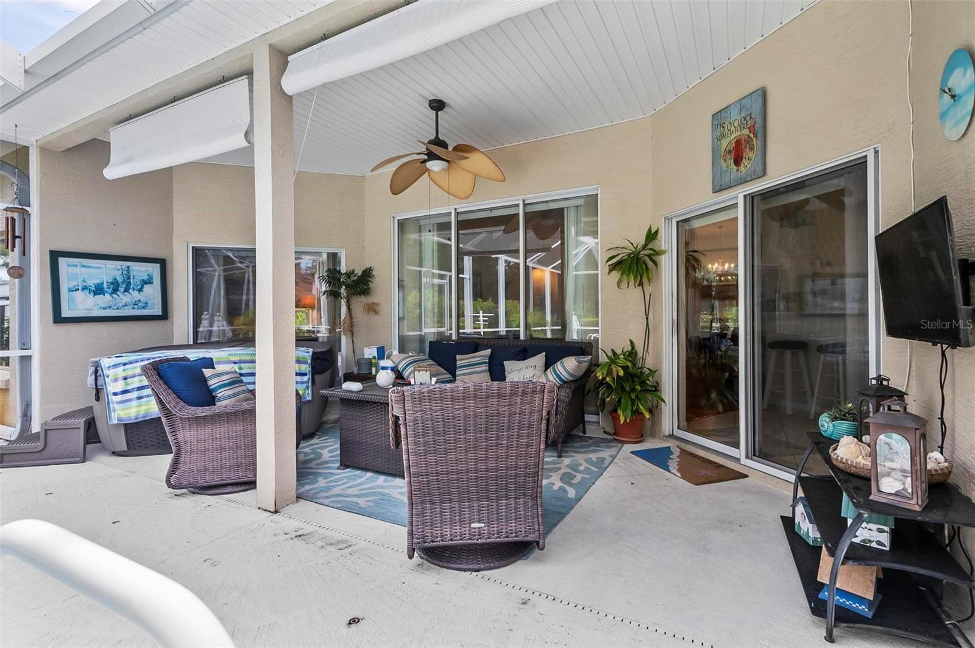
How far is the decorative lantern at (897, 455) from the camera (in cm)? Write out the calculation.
Edge pixels: (897, 400), (899, 506)
Actual span ≈ 37.1 cm
Span in pixels = √((899 − 897)² + (506 − 400)²) = 106 px
Focal length ≈ 430 px
Depth = focal length × actual span ÷ span in pixels = 430 × 37.1 ÷ 106 = 150.5 cm
